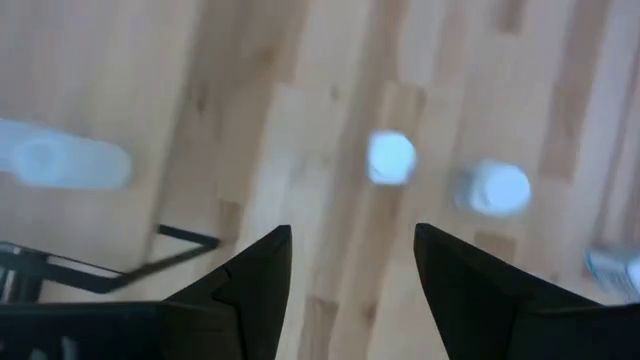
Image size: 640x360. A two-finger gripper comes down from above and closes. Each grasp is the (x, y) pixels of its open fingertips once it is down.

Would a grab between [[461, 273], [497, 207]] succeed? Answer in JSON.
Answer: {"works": false, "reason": "finger_hits_object"}

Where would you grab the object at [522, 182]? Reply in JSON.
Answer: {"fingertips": [[490, 154], [491, 222]]}

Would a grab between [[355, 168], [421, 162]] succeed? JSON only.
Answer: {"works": true}

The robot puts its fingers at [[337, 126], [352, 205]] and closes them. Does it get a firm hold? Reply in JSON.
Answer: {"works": false, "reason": "misses"}

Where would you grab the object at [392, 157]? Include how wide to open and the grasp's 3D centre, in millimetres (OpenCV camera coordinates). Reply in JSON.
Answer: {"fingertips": [[367, 132], [407, 186]], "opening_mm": 65, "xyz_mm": [63, -24, 316]}

